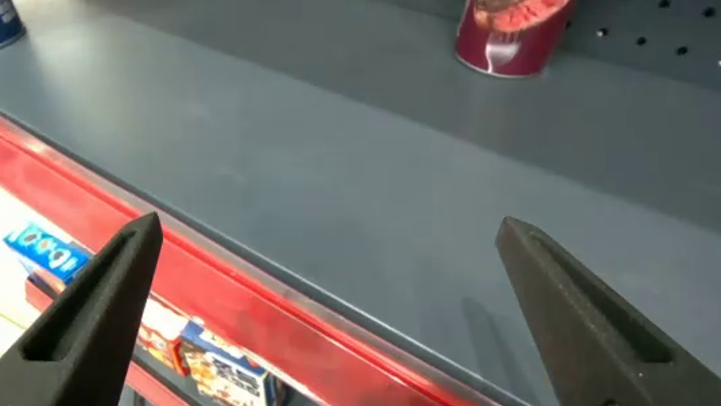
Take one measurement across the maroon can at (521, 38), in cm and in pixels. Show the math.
True size ~ 7.0 cm
Edge pixels: (457, 38), (559, 38)
Apparent size = 559 - 457 = 102 px
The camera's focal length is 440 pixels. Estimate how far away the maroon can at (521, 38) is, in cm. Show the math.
Depth = focal length * true size / apparent size = 440 * 7.0 / 102 = 30.2 cm
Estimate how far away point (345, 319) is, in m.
0.210
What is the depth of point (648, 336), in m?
0.082
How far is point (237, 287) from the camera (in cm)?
22.5
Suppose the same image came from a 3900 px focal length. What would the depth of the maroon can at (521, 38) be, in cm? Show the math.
Depth = focal length * true size / apparent size = 3900 * 7.0 / 102 = 267.6 cm
